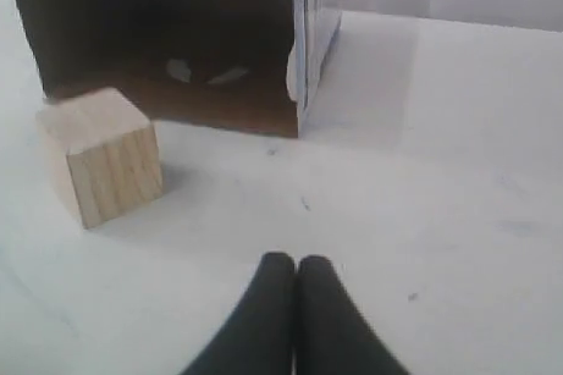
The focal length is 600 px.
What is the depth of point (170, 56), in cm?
59.9
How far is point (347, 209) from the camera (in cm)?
42.9
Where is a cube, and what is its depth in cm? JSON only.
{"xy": [100, 150], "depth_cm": 38.5}
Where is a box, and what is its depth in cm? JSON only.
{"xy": [193, 4], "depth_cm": 46.5}
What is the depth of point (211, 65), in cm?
59.4
